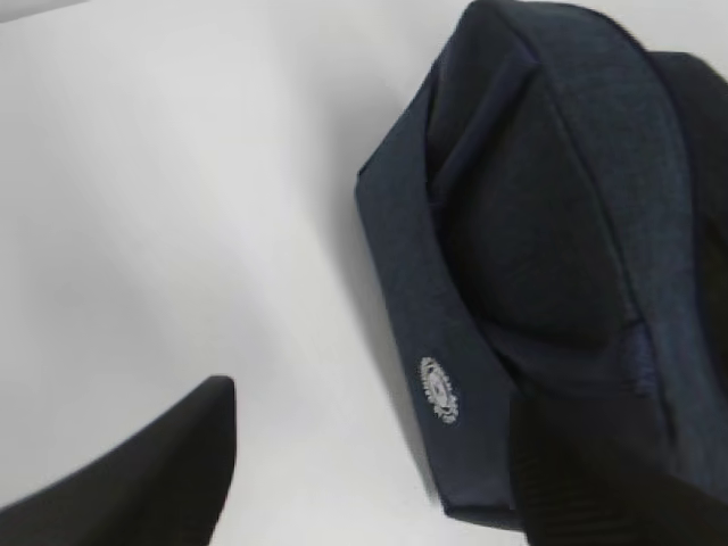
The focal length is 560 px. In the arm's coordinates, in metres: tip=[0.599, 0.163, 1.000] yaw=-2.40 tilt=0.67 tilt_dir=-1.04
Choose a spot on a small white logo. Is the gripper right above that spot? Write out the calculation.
Small white logo: at (436, 381)
Going straight down, the gripper lands at: (306, 418)
Gap right in the image ≈ 0.061 m
Gap up in the image ≈ 0.018 m
Image right, in the arm's axes = (cos(yaw), sin(yaw)) = (cos(-2.40), sin(-2.40)) = (-0.737, -0.675)
Image up, in the arm's axes = (-sin(yaw), cos(yaw)) = (0.675, -0.737)
Move = gap right × image right + gap up × image up = 0.061 × (-0.737, -0.675) + 0.018 × (0.675, -0.737) = (-0.033, -0.054) m
Target = tip + move = (0.599, 0.163) + (-0.033, -0.054) = (0.566, 0.109) m
Distance to move = √((-0.033)² + (-0.054)²) = 0.063 m
Lined up (within 0.02 m)? 0.063 ≥ 0.02, so no
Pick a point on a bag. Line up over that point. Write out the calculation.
Bag: at (542, 198)
Going straight down, the gripper lands at: (306, 418)
Gap right in the image ≈ 0.074 m
Gap up in the image ≈ 0.079 m
Image right, in the arm's axes = (cos(yaw), sin(yaw)) = (cos(-2.40), sin(-2.40)) = (-0.737, -0.675)
Image up, in the arm's axes = (-sin(yaw), cos(yaw)) = (0.675, -0.737)
Move = gap right × image right + gap up × image up = 0.074 × (-0.737, -0.675) + 0.079 × (0.675, -0.737) = (-0.001, -0.108) m
Target = tip + move = (0.599, 0.163) + (-0.001, -0.108) = (0.598, 0.055) m
Distance to move = √((-0.001)² + (-0.108)²) = 0.108 m
Lined up already (within 0.02 m)? 0.108 ≥ 0.02, so no
